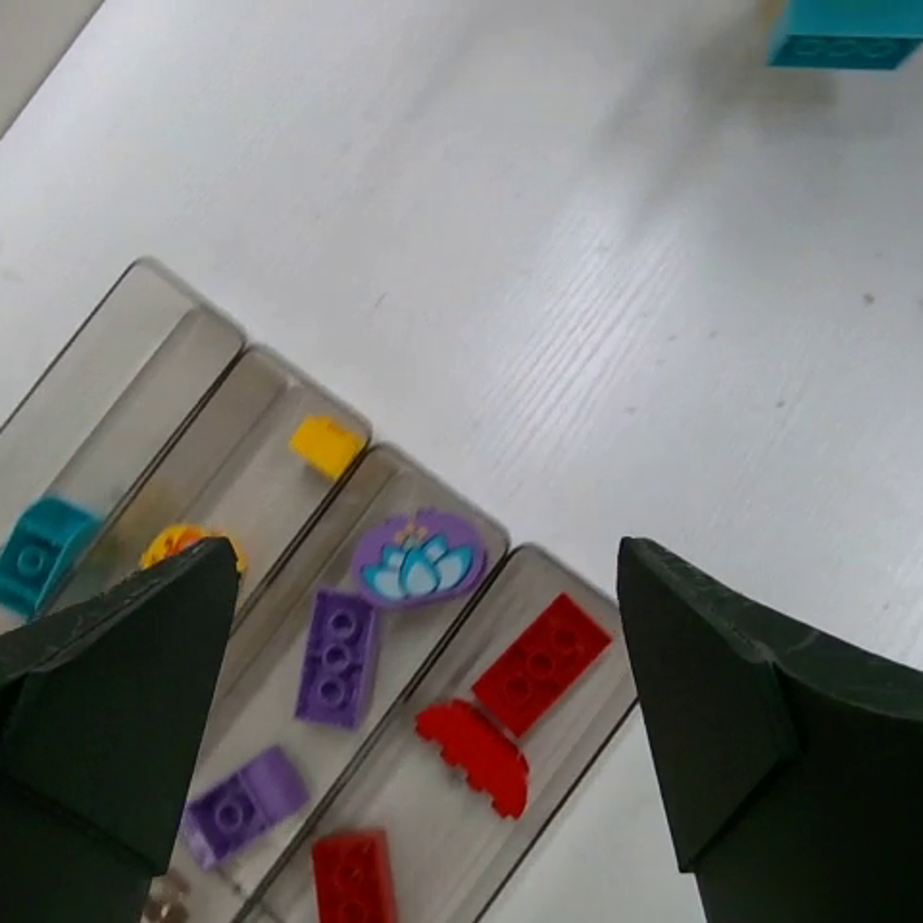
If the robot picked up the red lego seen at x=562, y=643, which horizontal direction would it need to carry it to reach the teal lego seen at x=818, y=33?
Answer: right
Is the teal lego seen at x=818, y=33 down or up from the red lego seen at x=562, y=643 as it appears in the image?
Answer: up
